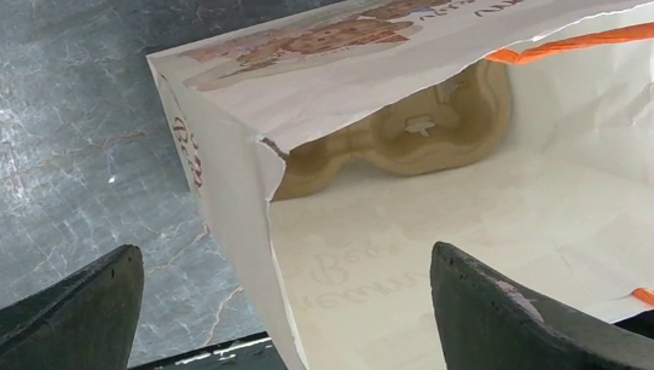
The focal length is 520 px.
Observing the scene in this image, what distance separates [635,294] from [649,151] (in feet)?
0.27

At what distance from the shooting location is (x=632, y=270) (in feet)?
0.77

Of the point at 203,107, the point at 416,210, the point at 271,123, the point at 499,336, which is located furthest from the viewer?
the point at 416,210

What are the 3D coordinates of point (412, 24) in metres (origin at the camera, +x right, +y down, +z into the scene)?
(0.034, -0.065, 0.216)

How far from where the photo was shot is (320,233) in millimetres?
311

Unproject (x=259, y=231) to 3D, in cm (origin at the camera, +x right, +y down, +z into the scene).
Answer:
(-2.1, 1.4, 16.2)

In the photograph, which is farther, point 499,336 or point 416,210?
point 416,210

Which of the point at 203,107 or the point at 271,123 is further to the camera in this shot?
the point at 203,107

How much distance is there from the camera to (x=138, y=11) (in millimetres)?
350

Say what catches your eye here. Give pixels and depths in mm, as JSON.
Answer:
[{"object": "bag", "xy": [544, 174], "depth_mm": 314}, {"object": "tray", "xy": [411, 132], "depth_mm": 366}]

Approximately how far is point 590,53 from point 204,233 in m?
0.29

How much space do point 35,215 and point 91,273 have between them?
0.29 metres

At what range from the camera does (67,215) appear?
367mm

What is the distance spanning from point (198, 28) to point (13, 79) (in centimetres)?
12.8

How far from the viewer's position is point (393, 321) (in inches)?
9.16

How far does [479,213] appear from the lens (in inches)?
11.81

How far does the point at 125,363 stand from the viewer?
0.13 meters

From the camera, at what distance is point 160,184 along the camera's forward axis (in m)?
0.39
